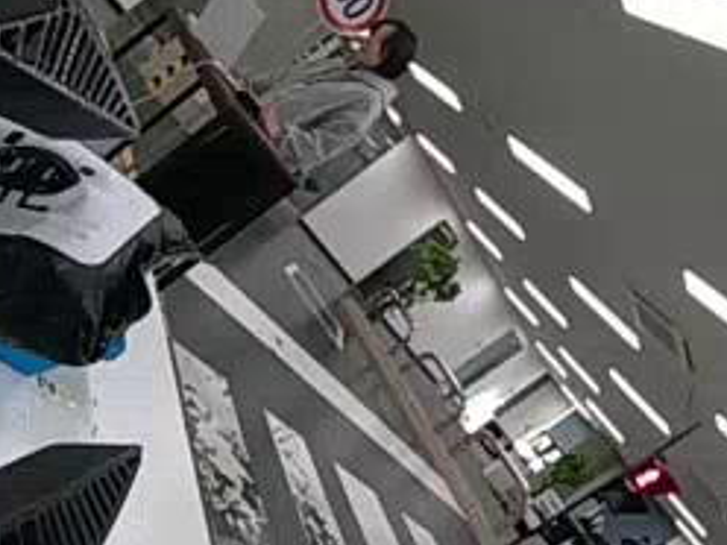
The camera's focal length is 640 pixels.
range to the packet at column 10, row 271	0.155m
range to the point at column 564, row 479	8.026m
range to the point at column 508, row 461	8.131m
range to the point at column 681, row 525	8.695m
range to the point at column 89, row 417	0.555m
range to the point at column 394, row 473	5.150m
